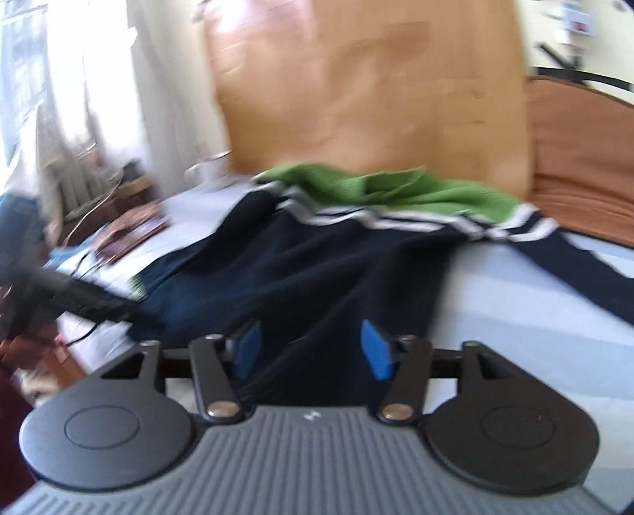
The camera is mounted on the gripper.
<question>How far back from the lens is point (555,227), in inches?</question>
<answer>12.0 in</answer>
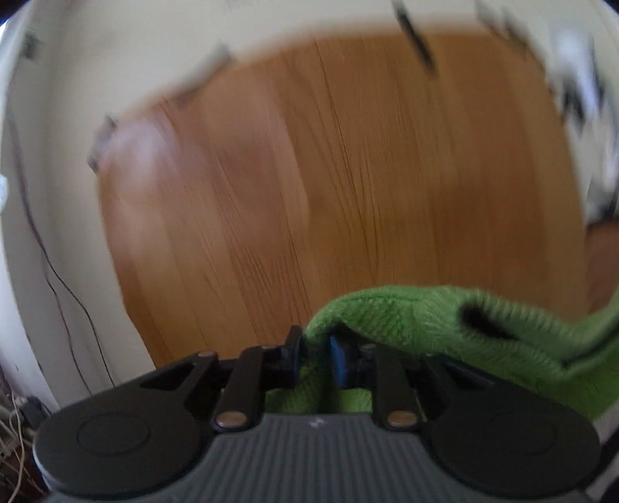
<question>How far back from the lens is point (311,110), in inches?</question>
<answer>15.2 in</answer>
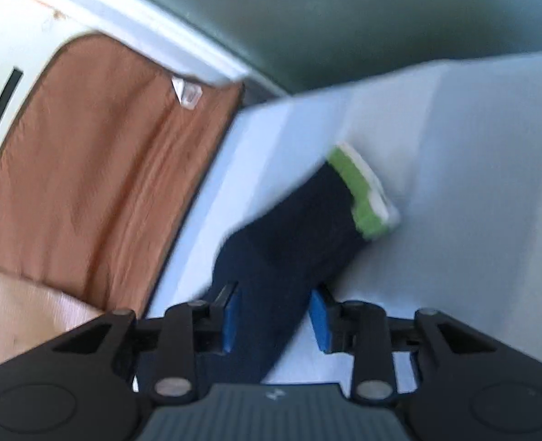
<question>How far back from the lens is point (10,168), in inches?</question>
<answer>14.9 in</answer>
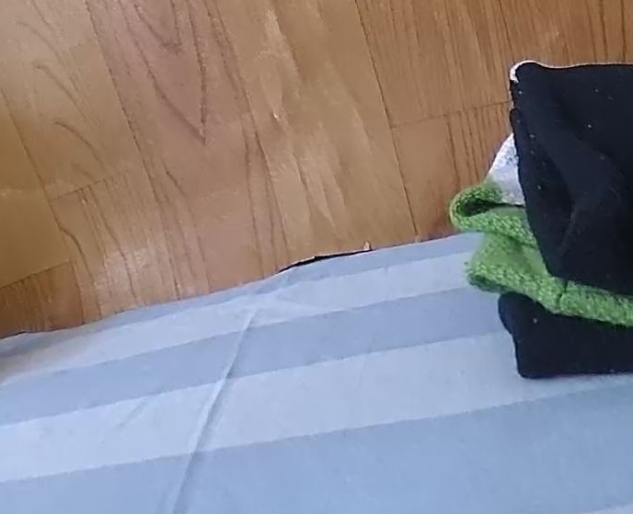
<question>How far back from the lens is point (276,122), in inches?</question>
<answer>18.2 in</answer>
